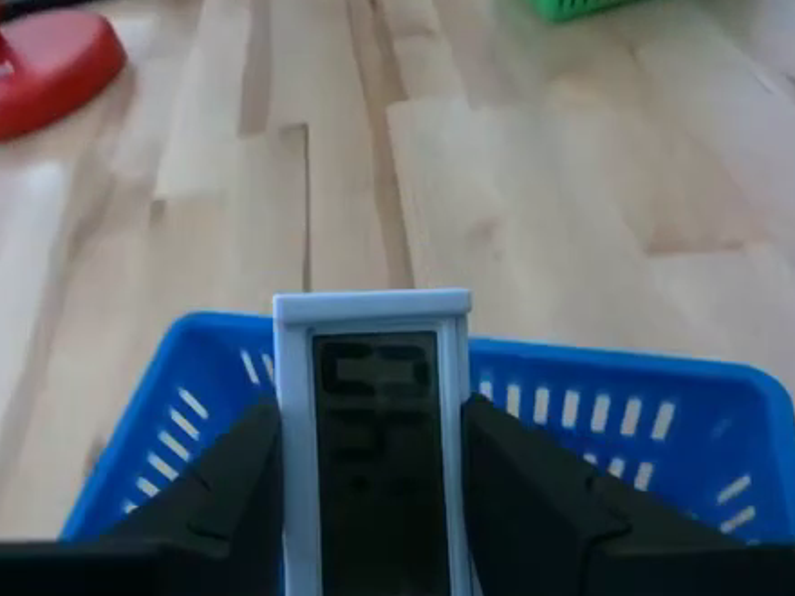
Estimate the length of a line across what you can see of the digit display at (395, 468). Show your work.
Actual size ≈ 2.0 cm
Opposite edges: (319, 473), (442, 466)
Apparent size = √((442 - 319)² + (473 - 466)²) = 123 px
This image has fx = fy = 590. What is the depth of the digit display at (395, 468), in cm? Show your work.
Distance = focal length · actual size / apparent size = 590 · 2.0 / 123 = 9.6 cm
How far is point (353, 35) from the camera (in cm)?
38.6
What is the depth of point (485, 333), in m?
0.21
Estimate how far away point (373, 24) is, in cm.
38.9
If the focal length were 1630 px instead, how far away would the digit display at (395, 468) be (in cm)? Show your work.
Distance = focal length · actual size / apparent size = 1630 · 2.0 / 123 = 26.5 cm
